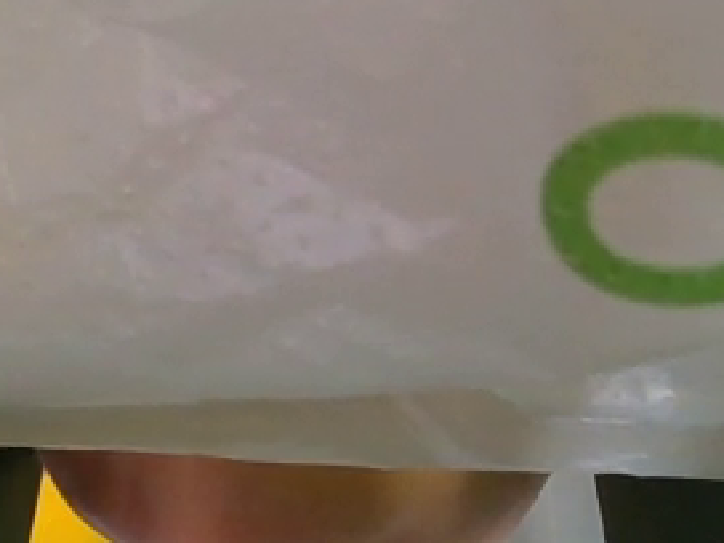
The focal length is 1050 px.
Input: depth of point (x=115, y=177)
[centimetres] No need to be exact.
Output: roughly 7 cm
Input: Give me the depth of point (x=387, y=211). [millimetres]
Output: roughly 68 mm
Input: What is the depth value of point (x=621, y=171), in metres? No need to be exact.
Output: roughly 0.06 m
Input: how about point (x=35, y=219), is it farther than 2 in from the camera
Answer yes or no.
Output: yes
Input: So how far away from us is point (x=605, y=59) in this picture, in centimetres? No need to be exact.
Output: roughly 6 cm
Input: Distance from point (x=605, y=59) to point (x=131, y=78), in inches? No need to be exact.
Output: roughly 1 in
